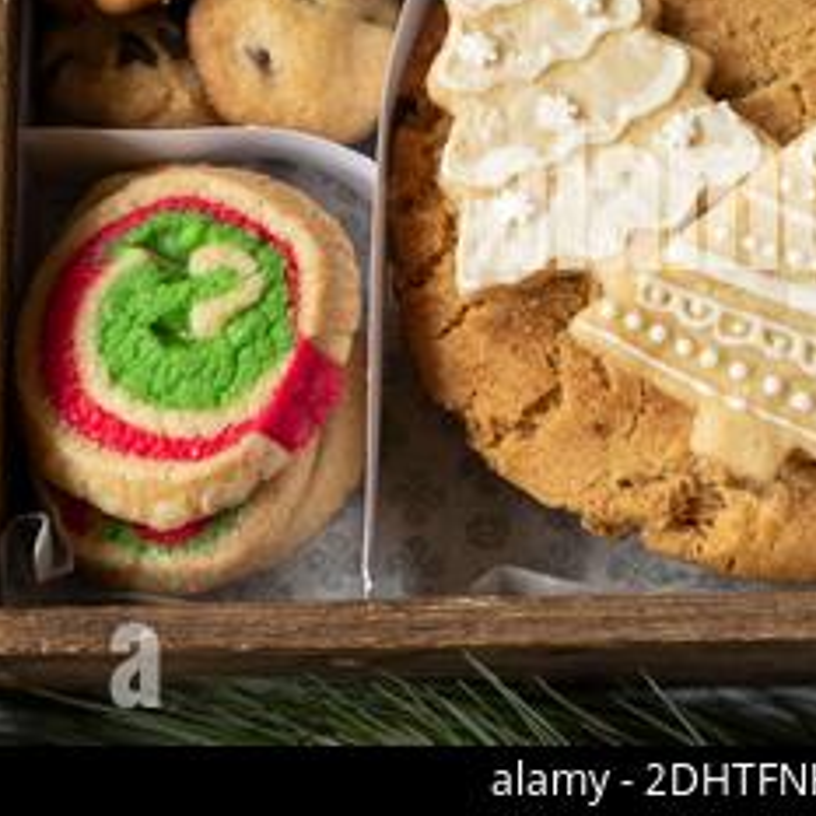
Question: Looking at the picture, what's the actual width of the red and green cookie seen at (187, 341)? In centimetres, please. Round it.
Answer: around 6 centimeters

